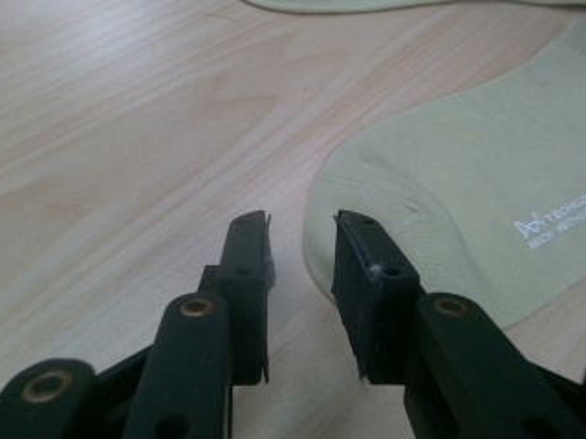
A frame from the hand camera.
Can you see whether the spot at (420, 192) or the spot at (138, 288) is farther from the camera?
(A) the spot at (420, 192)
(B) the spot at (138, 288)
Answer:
A
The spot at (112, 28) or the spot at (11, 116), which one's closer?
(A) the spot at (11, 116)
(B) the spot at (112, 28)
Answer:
A
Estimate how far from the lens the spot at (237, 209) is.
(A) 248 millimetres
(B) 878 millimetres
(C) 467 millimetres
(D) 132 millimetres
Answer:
D
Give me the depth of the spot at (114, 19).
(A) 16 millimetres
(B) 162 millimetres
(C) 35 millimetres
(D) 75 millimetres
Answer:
B
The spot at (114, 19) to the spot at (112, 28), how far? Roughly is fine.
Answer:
5 millimetres.
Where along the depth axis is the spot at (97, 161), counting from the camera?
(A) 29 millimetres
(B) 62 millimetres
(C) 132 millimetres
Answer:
C
